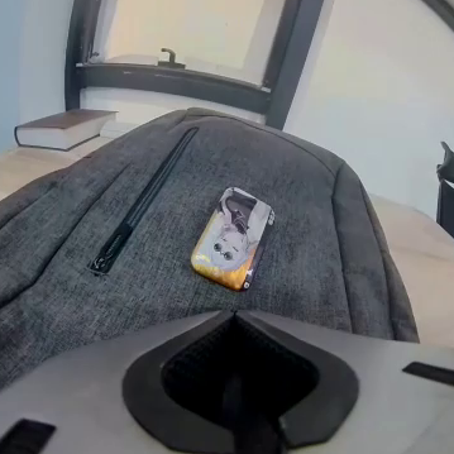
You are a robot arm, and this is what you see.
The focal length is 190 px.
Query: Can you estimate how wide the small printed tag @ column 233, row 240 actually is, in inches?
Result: 1.6 inches.
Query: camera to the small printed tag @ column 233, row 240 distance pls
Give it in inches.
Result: 5.2 inches.
